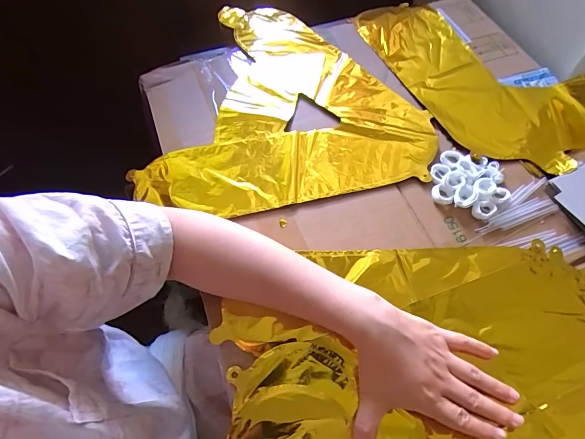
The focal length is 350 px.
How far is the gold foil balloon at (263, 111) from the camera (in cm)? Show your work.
Endpoints: (126, 174), (430, 176)
Real size: about 41.6 cm
Size in pixels = sqrt((430 - 126)^2 + (176 - 174)^2) = 304 px
Distance = focal length * real size / size in pixels = 350 * 41.6 / 304 = 47.9 cm
